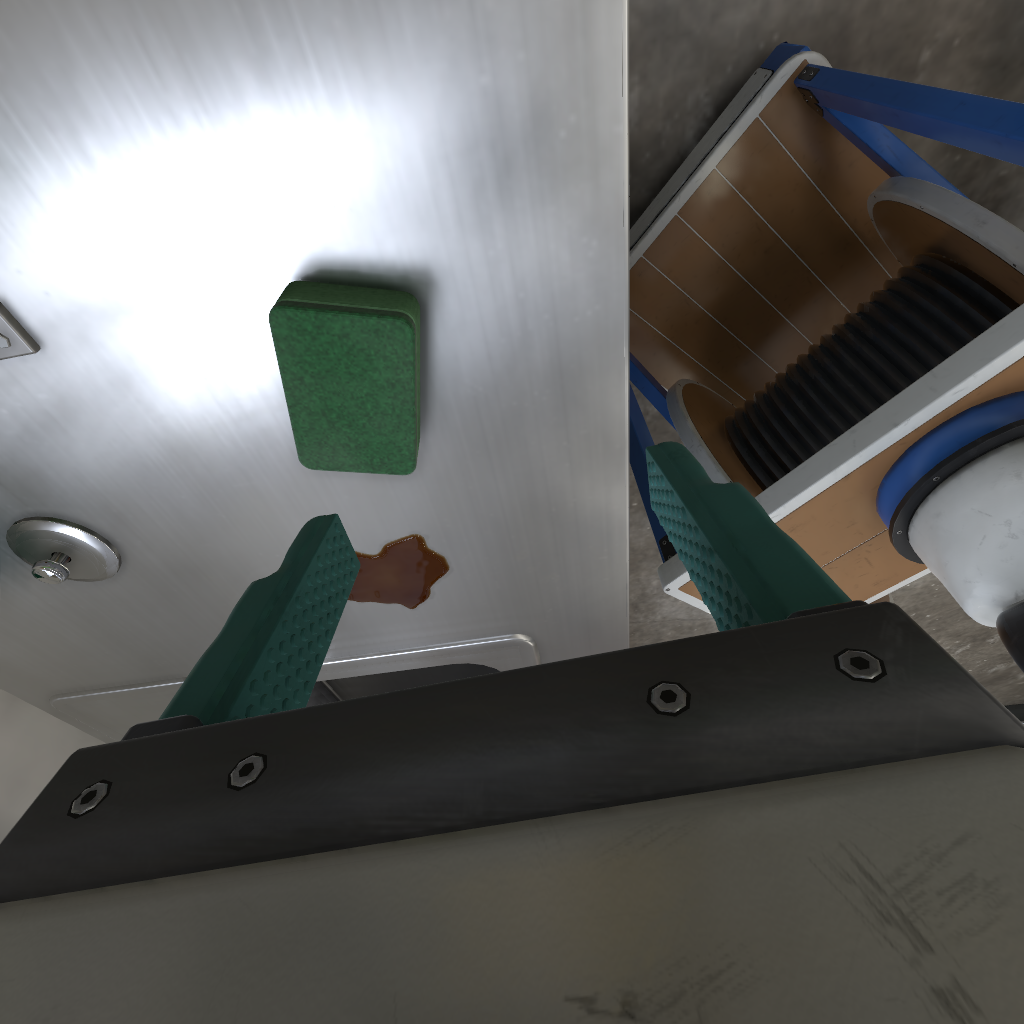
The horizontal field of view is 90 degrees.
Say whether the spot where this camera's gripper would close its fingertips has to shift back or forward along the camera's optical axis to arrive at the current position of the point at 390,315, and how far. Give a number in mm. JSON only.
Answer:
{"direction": "forward", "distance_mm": 78}

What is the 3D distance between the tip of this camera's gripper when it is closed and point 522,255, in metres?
0.152

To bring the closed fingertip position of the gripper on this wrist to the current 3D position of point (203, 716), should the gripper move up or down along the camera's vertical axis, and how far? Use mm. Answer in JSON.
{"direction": "down", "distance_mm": 36}

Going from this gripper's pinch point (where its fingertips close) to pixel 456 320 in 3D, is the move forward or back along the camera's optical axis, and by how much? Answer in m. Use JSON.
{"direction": "forward", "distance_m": 0.112}

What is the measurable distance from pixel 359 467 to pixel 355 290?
0.093 m

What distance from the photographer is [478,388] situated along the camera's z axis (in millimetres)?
293

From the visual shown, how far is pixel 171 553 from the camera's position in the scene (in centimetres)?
37.9

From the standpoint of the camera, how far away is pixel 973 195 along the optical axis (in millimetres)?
1063

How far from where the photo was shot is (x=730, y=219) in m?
0.933

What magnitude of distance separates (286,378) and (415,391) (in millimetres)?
62

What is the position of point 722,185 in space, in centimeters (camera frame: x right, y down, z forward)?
(36.9, -57.2, 89.4)

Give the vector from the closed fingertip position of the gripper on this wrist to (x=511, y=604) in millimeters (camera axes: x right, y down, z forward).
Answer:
(5, 82, 294)

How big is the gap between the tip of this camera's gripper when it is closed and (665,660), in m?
0.096

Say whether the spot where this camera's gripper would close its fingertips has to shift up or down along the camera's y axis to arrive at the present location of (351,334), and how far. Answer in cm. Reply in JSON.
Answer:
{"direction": "up", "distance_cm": 8.0}

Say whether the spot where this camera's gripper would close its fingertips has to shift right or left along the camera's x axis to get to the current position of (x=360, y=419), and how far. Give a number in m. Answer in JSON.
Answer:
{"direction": "left", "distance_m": 0.074}

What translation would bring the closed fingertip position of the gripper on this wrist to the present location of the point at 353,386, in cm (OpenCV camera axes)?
(-7.3, -6.1, 10.0)

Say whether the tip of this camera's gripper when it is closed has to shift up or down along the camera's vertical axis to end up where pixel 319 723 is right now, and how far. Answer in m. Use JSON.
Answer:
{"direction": "down", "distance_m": 0.028}

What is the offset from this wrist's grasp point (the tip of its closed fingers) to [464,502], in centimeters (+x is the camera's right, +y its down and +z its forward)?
(-2.8, -0.6, 20.4)

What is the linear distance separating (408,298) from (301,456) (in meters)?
0.104

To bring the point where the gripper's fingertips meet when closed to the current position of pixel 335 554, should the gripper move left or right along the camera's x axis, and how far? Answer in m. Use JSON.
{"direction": "left", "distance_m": 0.044}
